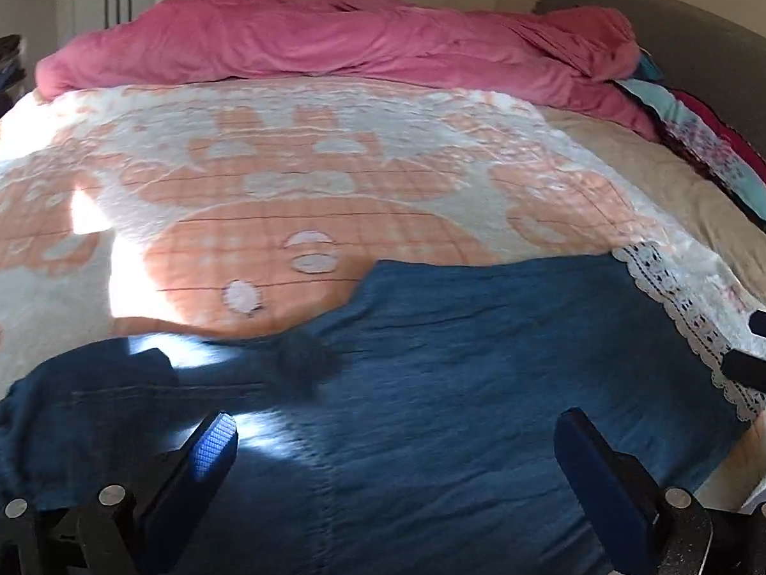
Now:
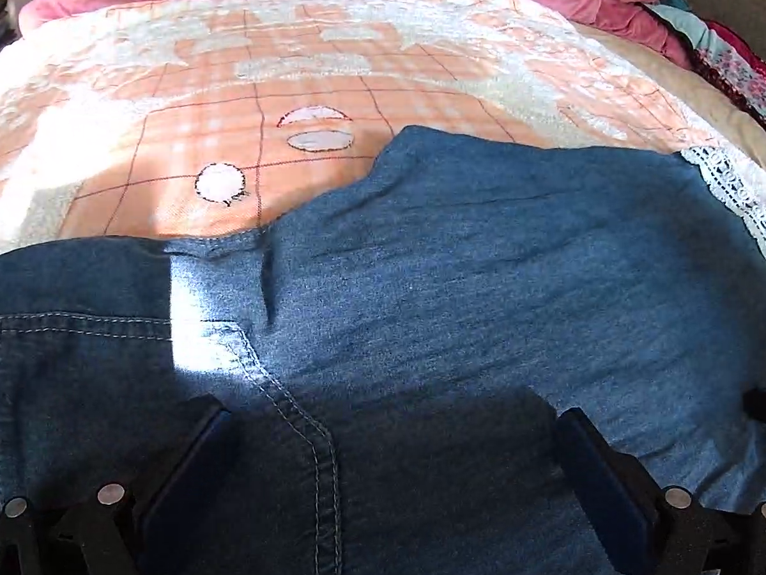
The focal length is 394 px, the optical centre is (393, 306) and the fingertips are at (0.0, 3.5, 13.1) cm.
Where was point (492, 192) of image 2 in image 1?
[438, 313]
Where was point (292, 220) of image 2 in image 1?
[297, 333]
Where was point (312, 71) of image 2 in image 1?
[307, 192]
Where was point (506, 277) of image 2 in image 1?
[444, 374]
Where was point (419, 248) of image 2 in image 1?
[385, 354]
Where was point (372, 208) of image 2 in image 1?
[352, 328]
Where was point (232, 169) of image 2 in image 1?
[251, 286]
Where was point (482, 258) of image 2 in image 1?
[428, 361]
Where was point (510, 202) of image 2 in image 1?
[451, 320]
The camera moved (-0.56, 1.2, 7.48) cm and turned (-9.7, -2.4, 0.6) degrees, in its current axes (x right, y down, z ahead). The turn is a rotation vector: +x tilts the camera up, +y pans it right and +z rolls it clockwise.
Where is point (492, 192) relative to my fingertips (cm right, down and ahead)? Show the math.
In image 1: (438, 313)
Lens distortion: too large to triangulate
Depth ≈ 16.0 cm
Right of the camera ≈ 4.2 cm
Down from the camera ≈ -4.9 cm
From the fingertips = (right, down, depth) − fingertips = (4.2, -4.9, 16.0) − (0.0, 3.5, 13.1) = (4.2, -8.4, 2.9) cm
Between the fingers? no
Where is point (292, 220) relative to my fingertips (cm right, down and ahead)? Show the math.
In image 1: (297, 333)
Lens distortion: too large to triangulate
Depth ≈ 13.7 cm
Right of the camera ≈ -3.7 cm
Down from the camera ≈ -3.1 cm
From the fingertips = (right, down, depth) − fingertips = (-3.7, -3.1, 13.7) − (0.0, 3.5, 13.1) = (-3.7, -6.6, 0.6) cm
Between the fingers? no
